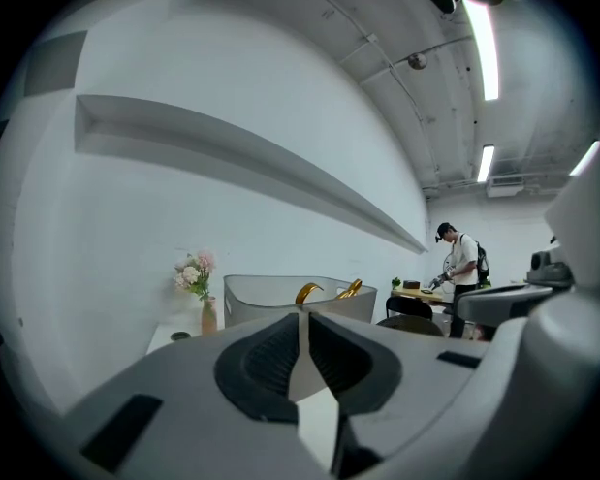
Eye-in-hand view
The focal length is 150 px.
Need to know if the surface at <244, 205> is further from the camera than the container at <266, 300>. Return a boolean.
True
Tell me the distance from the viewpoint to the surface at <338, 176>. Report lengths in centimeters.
74.2
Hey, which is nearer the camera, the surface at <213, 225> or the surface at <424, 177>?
surface at <213, 225>
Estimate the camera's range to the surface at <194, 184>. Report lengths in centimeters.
46.6
